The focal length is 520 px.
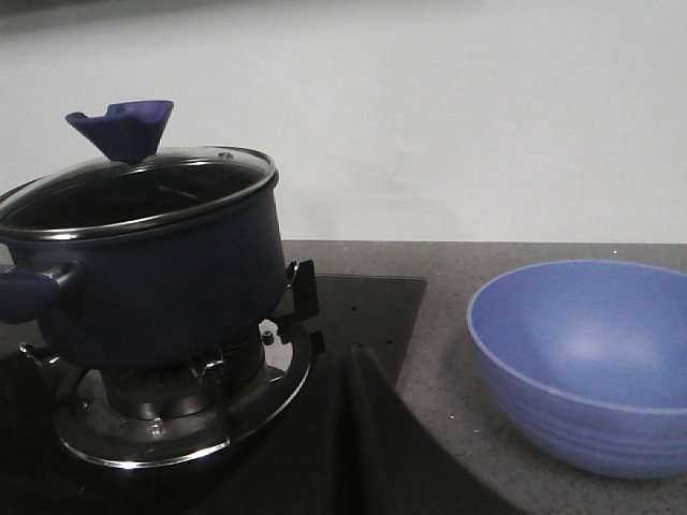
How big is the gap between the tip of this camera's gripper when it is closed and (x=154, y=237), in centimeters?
18.6

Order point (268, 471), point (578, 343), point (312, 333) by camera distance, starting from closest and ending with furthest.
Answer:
point (268, 471) → point (578, 343) → point (312, 333)

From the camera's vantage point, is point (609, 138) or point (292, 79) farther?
point (292, 79)

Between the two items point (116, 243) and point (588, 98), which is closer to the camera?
point (116, 243)

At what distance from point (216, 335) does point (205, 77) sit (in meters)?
0.379

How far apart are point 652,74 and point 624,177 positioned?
0.098 meters

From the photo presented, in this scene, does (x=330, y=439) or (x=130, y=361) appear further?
(x=130, y=361)

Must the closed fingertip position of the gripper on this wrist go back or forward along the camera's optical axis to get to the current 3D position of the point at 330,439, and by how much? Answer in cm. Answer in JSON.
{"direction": "back", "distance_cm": 3.9}

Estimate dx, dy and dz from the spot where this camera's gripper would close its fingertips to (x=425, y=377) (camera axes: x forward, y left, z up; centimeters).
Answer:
(25.4, -5.4, -6.1)

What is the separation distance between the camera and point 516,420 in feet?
0.887

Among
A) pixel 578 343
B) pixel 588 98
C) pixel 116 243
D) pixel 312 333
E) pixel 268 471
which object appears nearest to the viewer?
pixel 268 471

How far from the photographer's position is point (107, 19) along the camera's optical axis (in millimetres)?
585

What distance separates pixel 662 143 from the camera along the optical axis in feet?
1.654

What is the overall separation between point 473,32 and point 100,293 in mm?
409

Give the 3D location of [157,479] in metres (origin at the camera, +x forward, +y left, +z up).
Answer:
(0.299, 0.108, -0.131)

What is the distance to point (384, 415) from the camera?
0.278 ft

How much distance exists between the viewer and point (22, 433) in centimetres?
35.0

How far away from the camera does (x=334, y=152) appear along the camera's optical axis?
585 mm

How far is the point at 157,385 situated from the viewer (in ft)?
1.079

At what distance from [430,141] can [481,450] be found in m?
0.339

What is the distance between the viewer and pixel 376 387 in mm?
94

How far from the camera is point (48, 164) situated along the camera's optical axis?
0.679 meters

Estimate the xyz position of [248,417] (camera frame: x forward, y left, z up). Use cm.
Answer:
(33.0, 6.2, -10.7)

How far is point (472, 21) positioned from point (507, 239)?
22.6 centimetres

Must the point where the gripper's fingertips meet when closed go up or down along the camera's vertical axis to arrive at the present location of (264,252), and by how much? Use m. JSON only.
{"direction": "up", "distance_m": 0.028}

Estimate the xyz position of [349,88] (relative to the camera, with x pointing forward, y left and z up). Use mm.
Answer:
(553, -2, 166)

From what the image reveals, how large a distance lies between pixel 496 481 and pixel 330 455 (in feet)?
0.797
